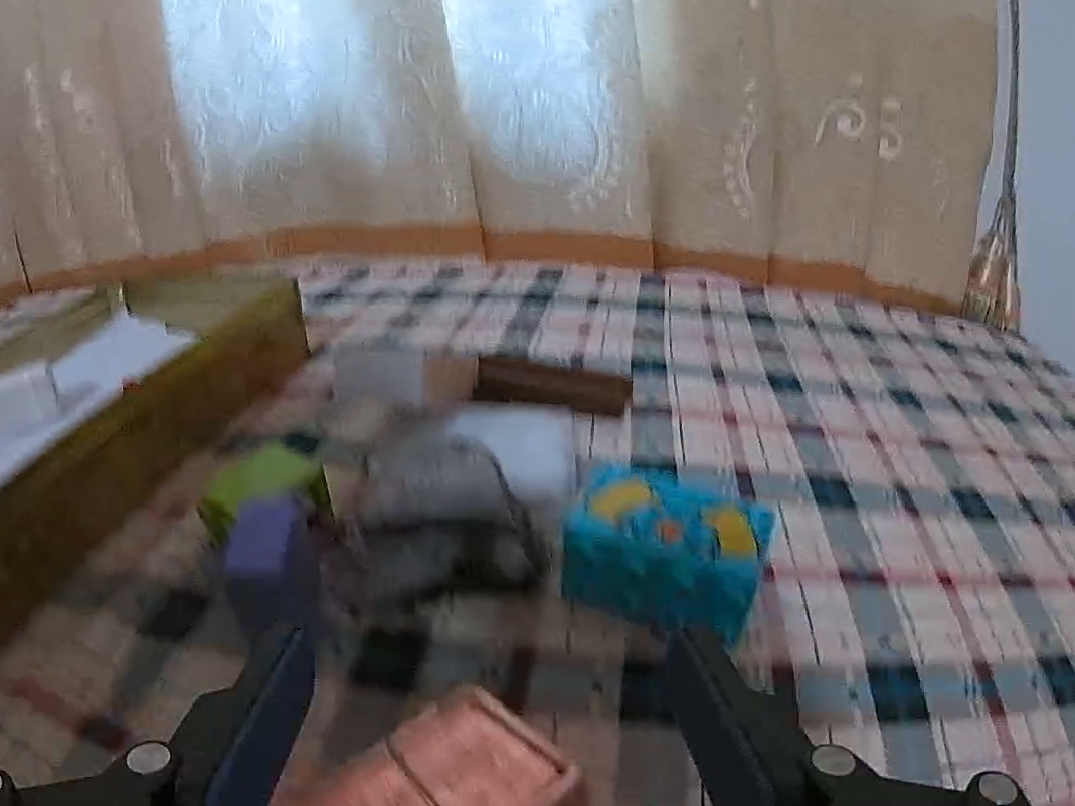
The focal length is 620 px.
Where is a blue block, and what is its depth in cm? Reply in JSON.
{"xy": [667, 548], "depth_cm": 17.9}
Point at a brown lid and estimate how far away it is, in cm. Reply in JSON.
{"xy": [550, 381], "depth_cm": 30.3}
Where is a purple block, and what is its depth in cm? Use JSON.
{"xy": [270, 548], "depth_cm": 17.3}
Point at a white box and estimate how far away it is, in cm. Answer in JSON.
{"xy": [378, 376], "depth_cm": 24.6}
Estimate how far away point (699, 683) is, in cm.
9.0
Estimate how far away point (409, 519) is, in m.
0.180
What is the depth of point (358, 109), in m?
0.456
